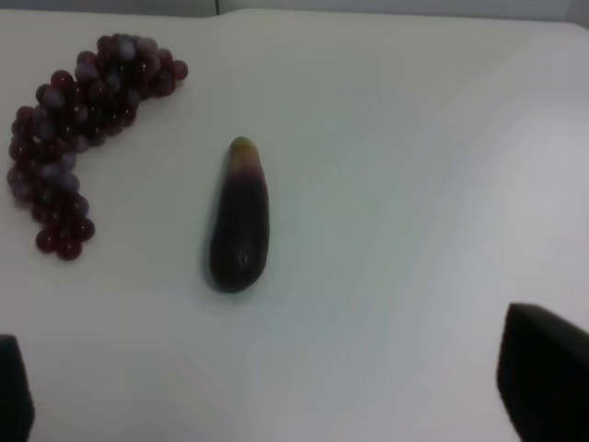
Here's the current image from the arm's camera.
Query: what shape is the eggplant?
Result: it's long and rounded, a bit wider at one end.
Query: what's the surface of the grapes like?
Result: they look smooth and a little shiny.
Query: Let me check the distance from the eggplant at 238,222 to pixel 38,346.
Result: In the real scene, the eggplant at 238,222 and pixel 38,346 are separated by 16.3 cm, point to point.
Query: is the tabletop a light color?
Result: yes, the tabletop is a pale whitish color.
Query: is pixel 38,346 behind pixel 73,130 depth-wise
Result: No
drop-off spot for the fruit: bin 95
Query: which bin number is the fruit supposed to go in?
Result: bin 95
